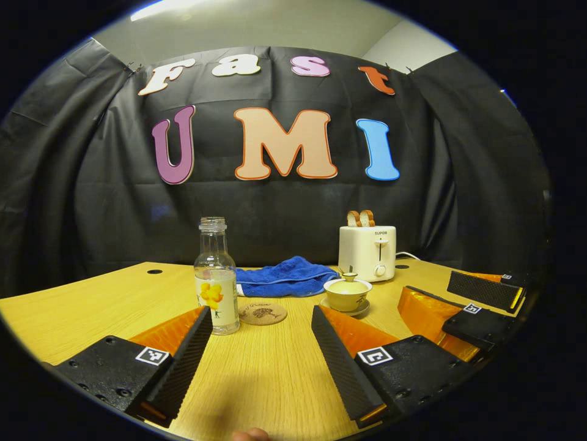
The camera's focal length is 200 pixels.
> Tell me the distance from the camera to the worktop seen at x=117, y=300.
0.261 metres
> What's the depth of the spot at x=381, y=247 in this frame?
0.460 metres
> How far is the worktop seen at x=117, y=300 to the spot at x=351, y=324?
0.463 metres
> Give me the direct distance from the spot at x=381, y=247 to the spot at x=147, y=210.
0.801 metres
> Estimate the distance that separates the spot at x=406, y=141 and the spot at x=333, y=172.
0.425 metres
